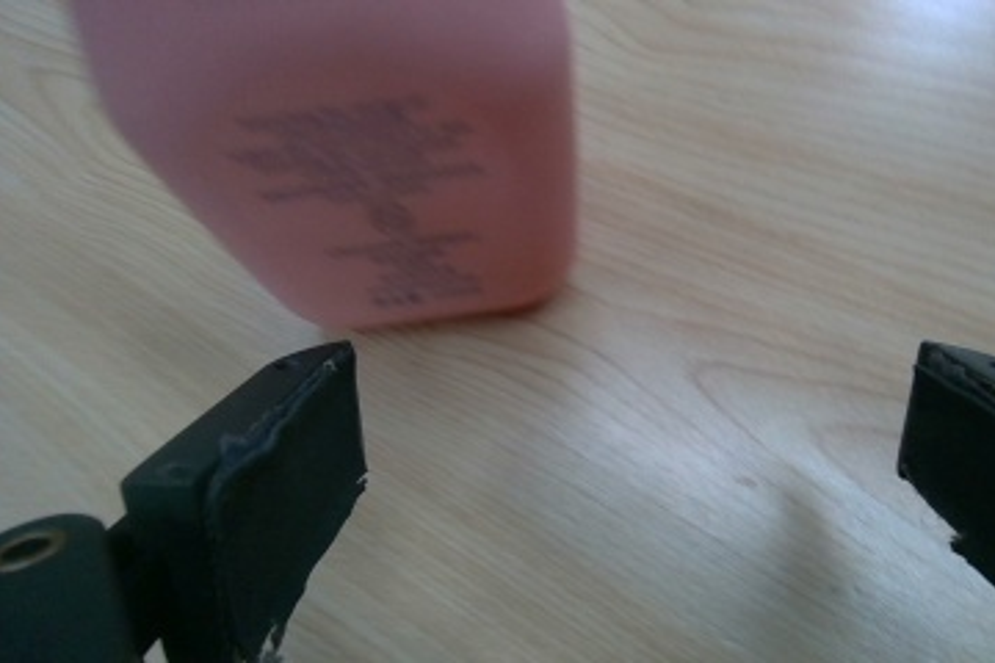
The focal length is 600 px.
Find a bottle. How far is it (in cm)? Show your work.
Pixel: (346, 125)
Opposite edges: (150, 164), (573, 164)
Apparent size = 573 - 150 = 423 px
Physical size: about 6.4 cm
Depth = focal length * physical size / apparent size = 600 * 6.4 / 423 = 9.1 cm
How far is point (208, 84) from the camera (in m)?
0.077
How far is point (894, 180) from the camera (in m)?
0.157
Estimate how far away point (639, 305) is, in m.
0.143
